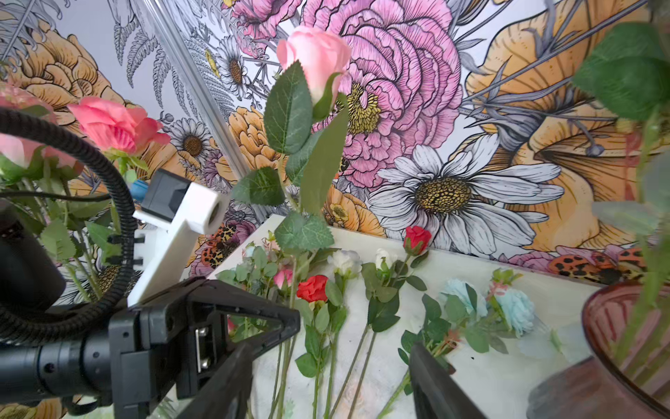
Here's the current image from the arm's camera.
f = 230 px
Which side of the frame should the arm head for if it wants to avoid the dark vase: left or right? Left.
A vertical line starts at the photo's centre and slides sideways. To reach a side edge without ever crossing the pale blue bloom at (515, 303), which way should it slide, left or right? Left.
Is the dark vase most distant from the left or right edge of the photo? Left.
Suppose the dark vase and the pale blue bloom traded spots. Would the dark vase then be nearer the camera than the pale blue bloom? No.
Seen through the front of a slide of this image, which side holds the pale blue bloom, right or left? Right.
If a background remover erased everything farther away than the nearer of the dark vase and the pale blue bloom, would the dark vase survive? Yes.
